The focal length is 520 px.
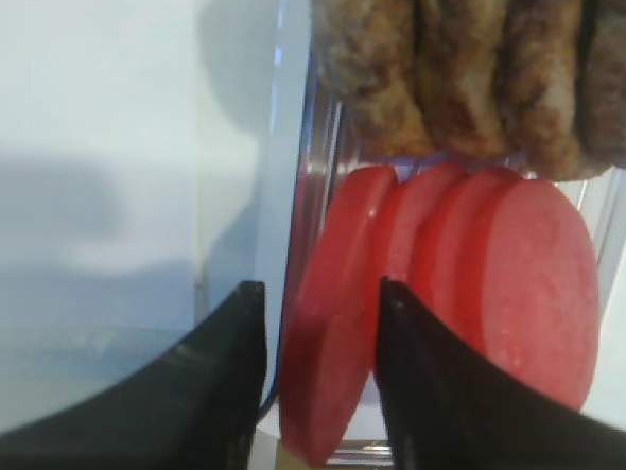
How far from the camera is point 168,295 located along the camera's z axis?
0.580ft

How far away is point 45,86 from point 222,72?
0.051 m

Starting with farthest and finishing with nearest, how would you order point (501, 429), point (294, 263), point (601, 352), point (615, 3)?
point (601, 352)
point (294, 263)
point (615, 3)
point (501, 429)

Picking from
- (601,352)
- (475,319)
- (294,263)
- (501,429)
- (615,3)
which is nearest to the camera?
(501,429)

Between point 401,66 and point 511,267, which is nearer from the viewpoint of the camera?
point 401,66

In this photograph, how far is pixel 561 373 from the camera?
0.165 m

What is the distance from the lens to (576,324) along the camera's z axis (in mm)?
172

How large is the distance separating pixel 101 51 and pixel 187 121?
31 mm

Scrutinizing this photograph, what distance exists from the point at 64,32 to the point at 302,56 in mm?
70

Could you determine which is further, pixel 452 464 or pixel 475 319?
pixel 475 319

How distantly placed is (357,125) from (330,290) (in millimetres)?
38

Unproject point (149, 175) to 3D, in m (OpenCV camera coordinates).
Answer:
(-0.052, -0.019, 0.165)

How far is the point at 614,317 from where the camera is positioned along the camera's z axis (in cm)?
20.8

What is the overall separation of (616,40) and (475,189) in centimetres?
5.3

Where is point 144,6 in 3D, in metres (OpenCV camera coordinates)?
(-0.049, -0.067, 0.151)

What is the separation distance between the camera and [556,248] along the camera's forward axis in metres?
0.165

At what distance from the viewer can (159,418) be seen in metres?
0.064

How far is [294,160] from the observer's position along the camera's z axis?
170 millimetres

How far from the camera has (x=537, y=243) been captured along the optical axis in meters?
0.157

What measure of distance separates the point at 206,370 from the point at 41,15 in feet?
0.408

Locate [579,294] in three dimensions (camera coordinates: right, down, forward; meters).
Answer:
(0.090, 0.020, 0.175)

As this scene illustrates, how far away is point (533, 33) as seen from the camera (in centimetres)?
10.8

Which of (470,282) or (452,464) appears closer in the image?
(452,464)
